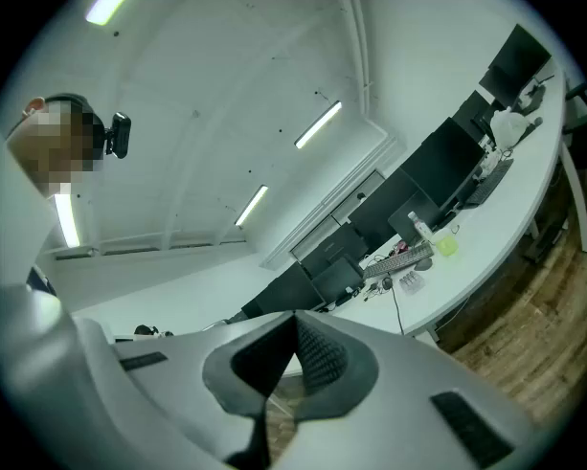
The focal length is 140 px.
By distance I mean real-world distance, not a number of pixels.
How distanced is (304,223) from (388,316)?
11.317ft

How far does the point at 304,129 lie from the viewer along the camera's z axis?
9.270ft

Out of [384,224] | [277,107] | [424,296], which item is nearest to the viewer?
[424,296]

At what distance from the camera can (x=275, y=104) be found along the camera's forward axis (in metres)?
2.046

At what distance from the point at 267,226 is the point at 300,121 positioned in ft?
9.587

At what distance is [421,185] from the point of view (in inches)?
22.75

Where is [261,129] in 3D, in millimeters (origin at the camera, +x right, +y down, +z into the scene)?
(-603, -1971, 2341)

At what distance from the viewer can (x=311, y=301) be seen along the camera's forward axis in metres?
0.848

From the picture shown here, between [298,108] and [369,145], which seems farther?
[369,145]

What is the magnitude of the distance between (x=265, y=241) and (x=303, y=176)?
2.241 m

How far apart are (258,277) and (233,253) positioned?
1026 millimetres

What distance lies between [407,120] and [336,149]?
1784 millimetres

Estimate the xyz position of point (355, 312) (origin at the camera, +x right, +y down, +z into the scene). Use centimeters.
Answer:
(33.6, 42.2, 68.9)

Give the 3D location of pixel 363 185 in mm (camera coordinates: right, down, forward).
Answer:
(1947, -1403, 3679)

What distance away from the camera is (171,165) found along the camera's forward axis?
1792 mm

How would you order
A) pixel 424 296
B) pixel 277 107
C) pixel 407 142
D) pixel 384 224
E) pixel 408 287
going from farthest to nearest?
pixel 407 142 > pixel 277 107 > pixel 384 224 > pixel 408 287 > pixel 424 296

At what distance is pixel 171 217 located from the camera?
7.671ft

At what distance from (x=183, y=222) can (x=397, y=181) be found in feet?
12.459

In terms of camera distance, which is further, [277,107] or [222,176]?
[222,176]

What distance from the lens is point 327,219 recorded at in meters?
3.891

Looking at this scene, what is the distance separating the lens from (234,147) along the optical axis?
2334 millimetres

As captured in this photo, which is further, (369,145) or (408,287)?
(369,145)

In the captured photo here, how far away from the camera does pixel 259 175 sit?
127.18 inches
